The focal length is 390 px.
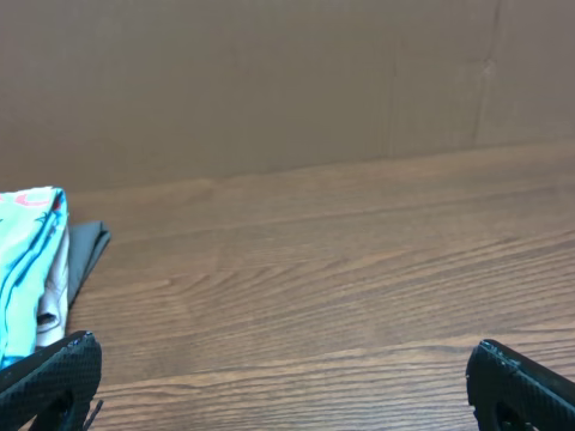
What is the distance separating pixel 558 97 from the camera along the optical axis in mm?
613

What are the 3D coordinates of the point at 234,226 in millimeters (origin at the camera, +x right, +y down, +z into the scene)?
(-65, 14, 481)

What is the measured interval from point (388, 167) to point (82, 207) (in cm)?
45.8

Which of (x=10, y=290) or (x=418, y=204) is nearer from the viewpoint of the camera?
(x=10, y=290)

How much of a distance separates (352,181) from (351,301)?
0.252 meters

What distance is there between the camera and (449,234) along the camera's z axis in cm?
43.1

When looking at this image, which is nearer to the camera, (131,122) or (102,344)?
(102,344)

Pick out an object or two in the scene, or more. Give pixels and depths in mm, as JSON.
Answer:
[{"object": "cardboard wall", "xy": [261, 83], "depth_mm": 549}]

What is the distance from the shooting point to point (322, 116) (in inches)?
23.01

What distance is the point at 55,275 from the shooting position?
1.168ft

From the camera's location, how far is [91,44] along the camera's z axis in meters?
0.497

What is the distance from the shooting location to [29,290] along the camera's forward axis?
0.300m

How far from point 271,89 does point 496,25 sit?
1.085 ft

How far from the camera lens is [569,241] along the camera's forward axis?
404 millimetres

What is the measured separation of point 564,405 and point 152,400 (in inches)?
10.83

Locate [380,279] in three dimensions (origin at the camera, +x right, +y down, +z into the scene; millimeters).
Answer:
(89, 62, 374)

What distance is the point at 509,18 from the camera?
543mm

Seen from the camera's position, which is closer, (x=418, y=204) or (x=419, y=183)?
(x=418, y=204)
